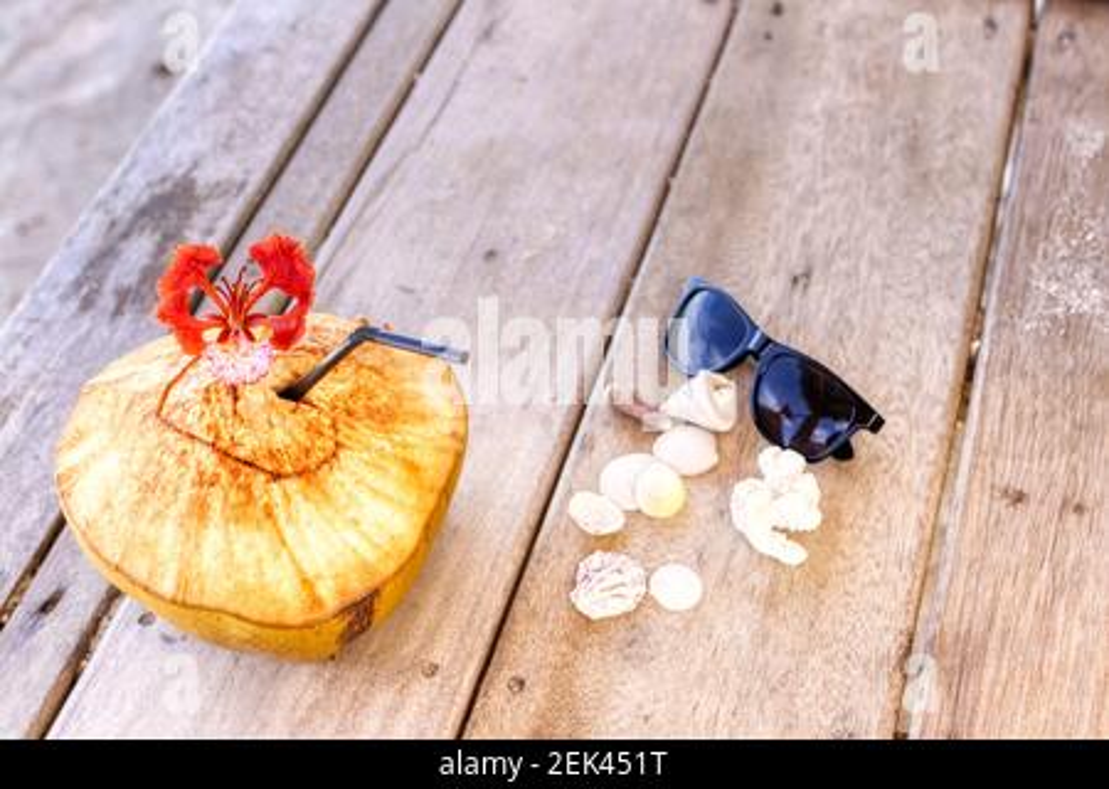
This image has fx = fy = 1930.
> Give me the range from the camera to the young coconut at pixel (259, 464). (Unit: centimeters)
~91.1 cm
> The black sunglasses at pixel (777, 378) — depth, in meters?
~1.071 m
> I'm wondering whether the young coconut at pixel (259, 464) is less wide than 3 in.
Nope
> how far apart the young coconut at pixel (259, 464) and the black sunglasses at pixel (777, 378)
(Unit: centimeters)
~31.1 cm
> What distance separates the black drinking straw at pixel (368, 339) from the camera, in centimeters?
~92.4 cm
